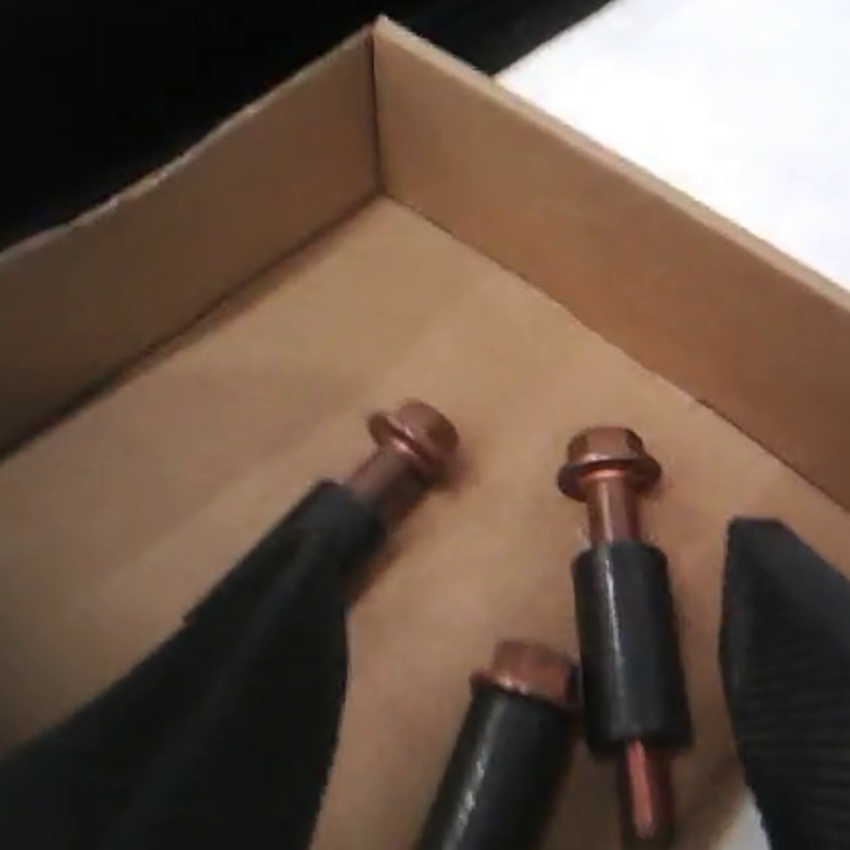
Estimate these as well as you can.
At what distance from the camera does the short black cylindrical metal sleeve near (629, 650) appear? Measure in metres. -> Approximately 0.167m
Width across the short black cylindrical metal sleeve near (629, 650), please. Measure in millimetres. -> Approximately 16mm
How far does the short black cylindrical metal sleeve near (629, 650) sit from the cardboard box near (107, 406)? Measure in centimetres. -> Approximately 11.6cm
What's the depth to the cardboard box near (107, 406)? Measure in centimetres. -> Approximately 20.5cm
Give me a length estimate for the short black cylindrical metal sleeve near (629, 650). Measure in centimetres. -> Approximately 3.3cm
